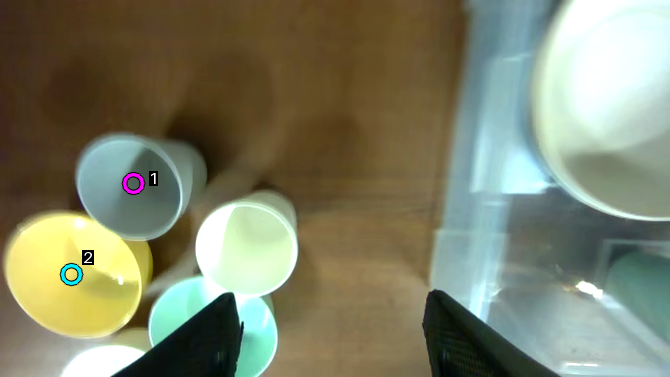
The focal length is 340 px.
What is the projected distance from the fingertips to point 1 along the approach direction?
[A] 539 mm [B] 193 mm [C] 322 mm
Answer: [B]
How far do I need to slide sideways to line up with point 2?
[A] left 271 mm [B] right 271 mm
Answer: [A]
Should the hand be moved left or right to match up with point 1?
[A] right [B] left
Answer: [B]
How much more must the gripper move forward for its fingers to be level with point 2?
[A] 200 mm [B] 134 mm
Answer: [A]
